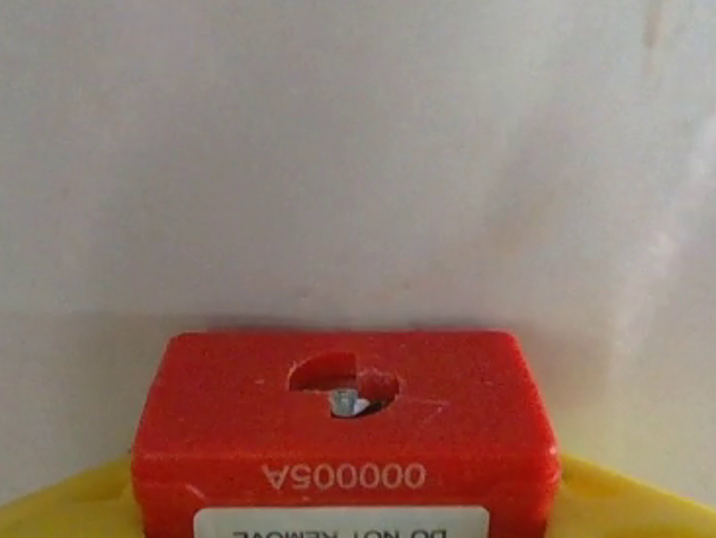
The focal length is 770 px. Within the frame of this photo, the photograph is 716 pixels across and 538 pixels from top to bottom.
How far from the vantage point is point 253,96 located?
0.078 m

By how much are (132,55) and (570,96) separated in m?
0.045

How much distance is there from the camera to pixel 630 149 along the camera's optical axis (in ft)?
0.265

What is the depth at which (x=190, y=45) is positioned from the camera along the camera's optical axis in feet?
0.247

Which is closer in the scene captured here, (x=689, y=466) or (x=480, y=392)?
(x=480, y=392)

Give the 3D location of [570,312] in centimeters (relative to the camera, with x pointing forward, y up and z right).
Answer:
(8.9, -0.5, 2.4)

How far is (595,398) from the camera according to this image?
94mm

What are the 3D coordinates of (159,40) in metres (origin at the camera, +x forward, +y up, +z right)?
(0.075, 0.023, -0.020)

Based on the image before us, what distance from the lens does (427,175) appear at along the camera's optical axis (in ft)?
0.268

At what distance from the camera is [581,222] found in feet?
0.276

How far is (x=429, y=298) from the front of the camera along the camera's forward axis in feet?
0.288

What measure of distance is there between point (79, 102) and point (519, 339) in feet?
0.181

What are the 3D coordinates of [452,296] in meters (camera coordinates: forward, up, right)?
(0.088, -0.003, 0.011)

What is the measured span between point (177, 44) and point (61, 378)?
4.3 centimetres

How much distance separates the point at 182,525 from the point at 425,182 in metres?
0.041

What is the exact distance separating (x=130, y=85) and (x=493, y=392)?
4.8 centimetres

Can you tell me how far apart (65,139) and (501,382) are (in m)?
0.051

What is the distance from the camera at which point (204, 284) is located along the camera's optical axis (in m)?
0.087

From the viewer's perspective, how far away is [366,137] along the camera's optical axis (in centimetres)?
8.0

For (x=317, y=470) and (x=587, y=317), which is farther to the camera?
(x=587, y=317)
